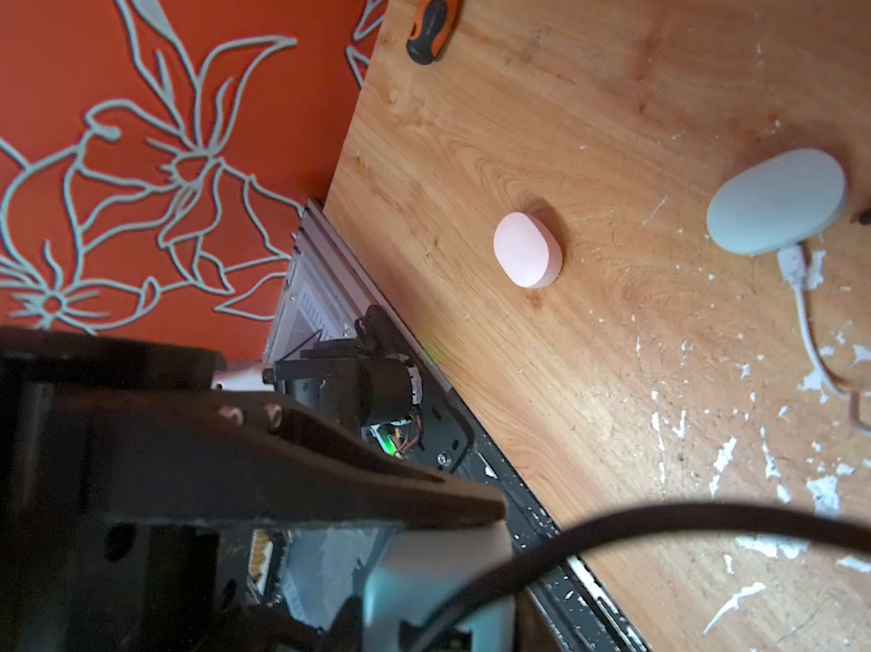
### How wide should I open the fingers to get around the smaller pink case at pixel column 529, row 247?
approximately 1.8 inches

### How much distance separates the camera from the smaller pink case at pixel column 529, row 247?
approximately 13.7 inches

